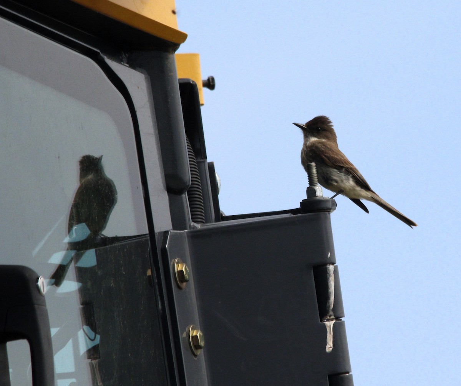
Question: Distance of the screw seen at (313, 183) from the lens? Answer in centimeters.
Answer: Looks like 105.9 cm.

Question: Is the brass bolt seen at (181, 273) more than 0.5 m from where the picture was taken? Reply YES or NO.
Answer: YES

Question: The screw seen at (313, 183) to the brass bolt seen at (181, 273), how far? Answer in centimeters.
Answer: Best guess: 19.3 cm.

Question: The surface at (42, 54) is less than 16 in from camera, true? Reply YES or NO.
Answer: NO

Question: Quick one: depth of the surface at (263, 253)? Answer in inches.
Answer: Roughly 38.5 in.

